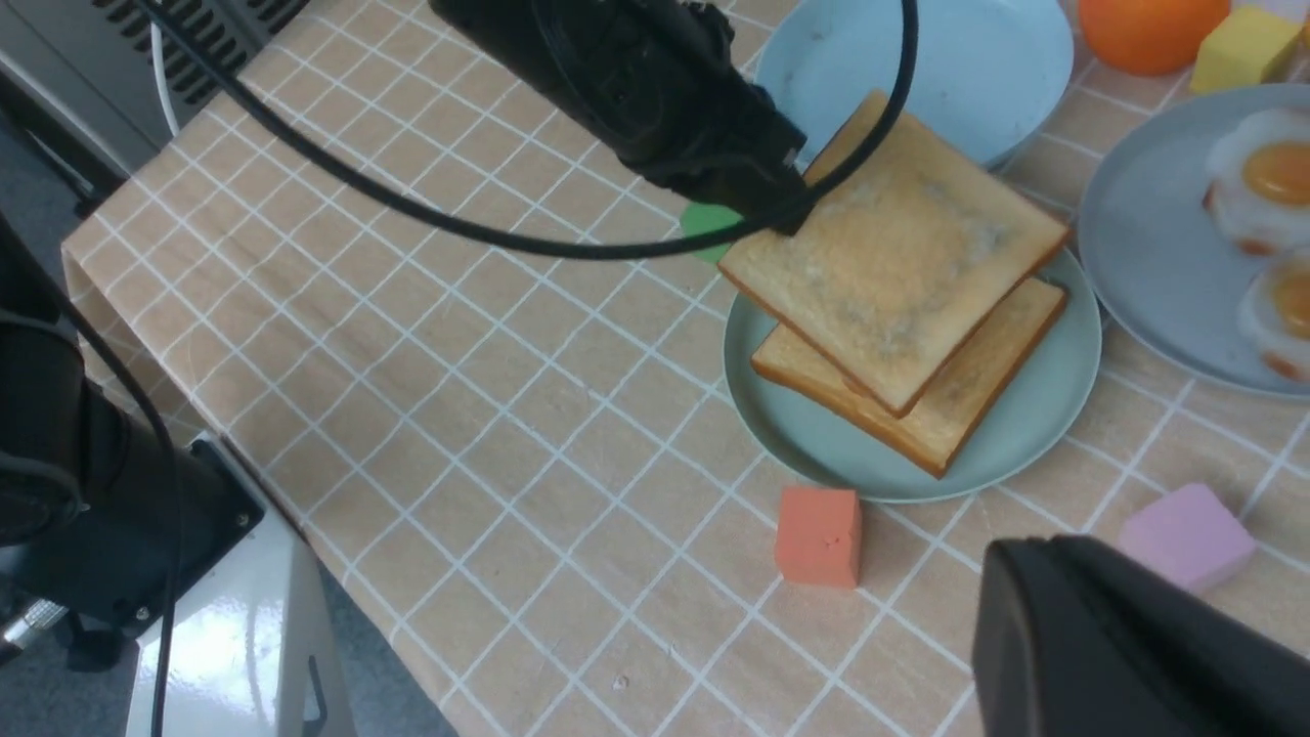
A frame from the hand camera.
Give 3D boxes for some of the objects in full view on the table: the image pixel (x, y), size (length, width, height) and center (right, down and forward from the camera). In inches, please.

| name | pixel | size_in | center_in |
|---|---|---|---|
| orange block | [819, 533] | [1.5, 1.4, 1.3] | [3.1, 3.2, 17.0] |

